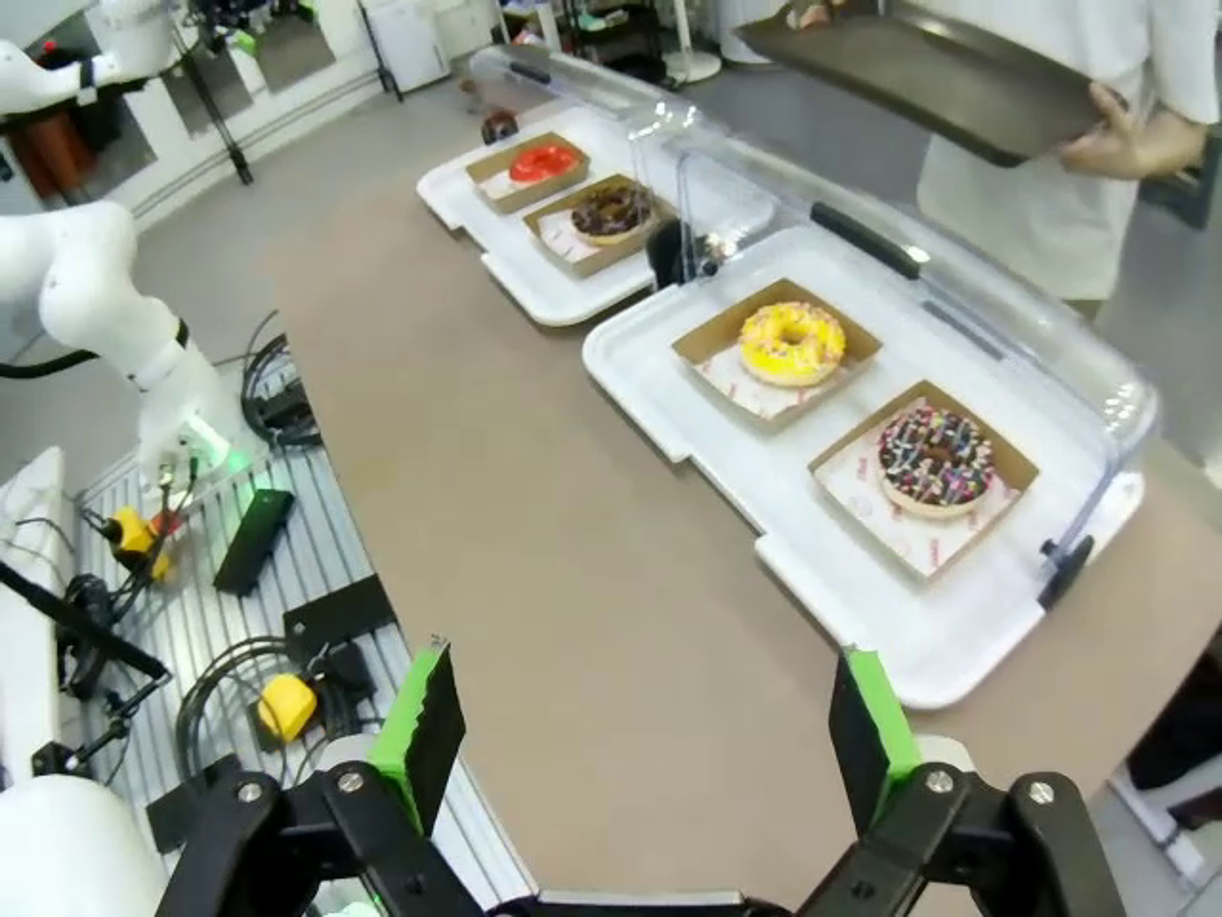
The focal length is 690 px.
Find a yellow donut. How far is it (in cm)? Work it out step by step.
Location: (791, 342)
Edge pixels: (741, 344), (844, 344)
Apparent size = 844 - 741 = 103 px
Actual size ~ 9.2 cm
Distance = focal length * actual size / apparent size = 690 * 9.2 / 103 = 61.6 cm
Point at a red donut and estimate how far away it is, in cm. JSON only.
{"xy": [537, 163], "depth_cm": 86.5}
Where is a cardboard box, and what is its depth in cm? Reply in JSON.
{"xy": [927, 545], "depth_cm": 48.0}
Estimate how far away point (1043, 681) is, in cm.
40.8
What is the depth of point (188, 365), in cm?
81.2
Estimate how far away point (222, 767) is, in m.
0.612
